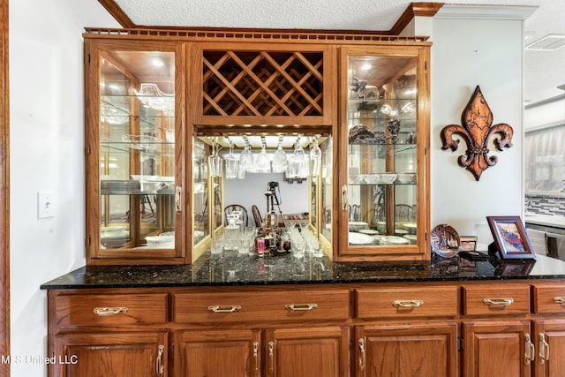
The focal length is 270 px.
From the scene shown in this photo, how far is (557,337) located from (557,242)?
245cm

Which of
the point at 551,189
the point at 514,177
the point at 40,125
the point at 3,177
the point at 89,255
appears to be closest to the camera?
the point at 3,177

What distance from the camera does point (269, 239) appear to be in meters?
1.76

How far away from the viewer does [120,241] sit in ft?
5.21

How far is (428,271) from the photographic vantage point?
1413 millimetres

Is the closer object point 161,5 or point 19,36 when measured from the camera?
point 19,36

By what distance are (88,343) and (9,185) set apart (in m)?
0.77

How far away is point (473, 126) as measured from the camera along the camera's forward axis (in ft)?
5.80

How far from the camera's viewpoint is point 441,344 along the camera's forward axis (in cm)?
130

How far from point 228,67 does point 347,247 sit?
1366 mm

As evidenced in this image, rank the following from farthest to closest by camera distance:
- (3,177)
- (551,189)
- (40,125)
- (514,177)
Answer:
(551,189) > (514,177) > (40,125) > (3,177)

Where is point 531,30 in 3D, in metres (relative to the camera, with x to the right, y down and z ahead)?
(1.85, -1.17, 1.97)

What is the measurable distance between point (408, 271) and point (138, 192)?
1.62 m

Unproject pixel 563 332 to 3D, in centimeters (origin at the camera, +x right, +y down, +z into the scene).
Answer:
(142, 73, 134)

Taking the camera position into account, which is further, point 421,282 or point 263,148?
point 263,148

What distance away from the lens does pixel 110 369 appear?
1223mm

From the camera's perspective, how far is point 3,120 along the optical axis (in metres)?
1.02

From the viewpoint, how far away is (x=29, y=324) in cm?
114

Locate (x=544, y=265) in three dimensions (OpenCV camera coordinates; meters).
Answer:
(1.49, 0.44, 1.51)

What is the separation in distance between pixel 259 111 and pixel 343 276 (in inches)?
42.2

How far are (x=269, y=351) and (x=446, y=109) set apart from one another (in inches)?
72.2

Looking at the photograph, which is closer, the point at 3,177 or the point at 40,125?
the point at 3,177

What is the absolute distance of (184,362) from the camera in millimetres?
1235
